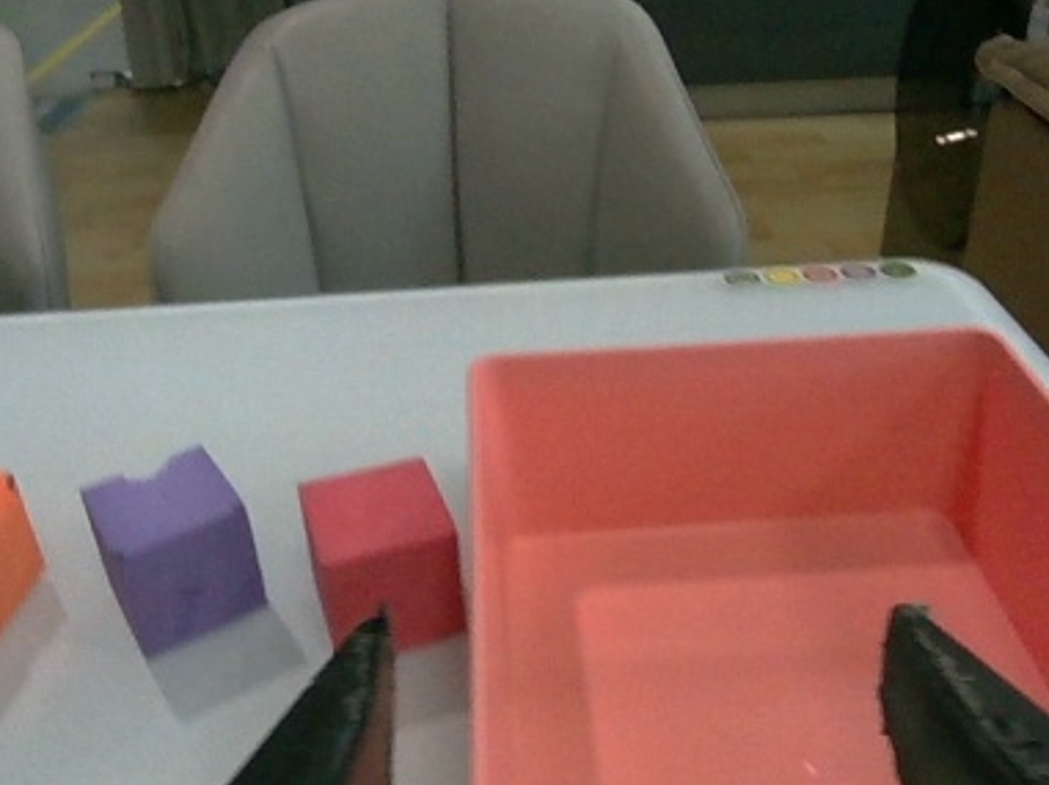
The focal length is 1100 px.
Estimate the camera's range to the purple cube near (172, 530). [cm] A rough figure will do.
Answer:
47 centimetres
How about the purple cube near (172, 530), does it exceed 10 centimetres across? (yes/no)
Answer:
no
